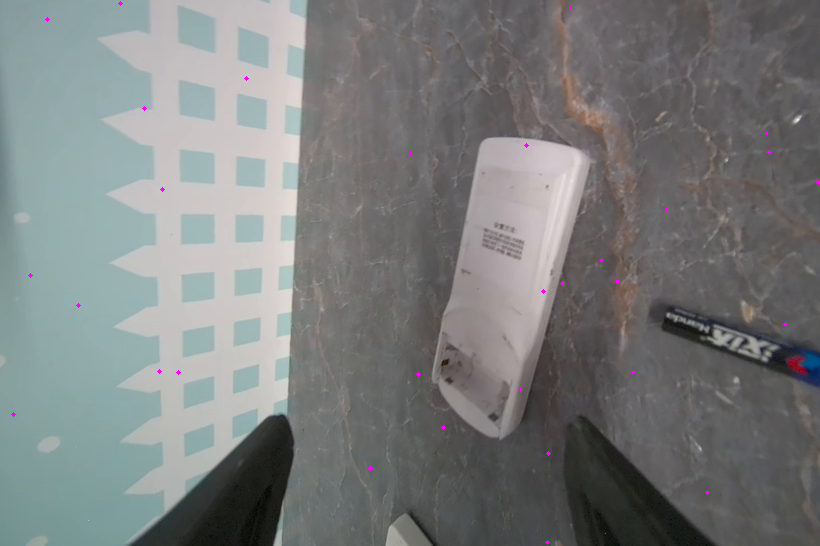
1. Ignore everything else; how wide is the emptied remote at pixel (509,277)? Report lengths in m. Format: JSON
{"result_m": 0.057}
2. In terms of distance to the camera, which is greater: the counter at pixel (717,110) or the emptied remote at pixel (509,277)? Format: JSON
{"result": "emptied remote"}
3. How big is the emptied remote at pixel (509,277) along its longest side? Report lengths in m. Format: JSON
{"result_m": 0.149}
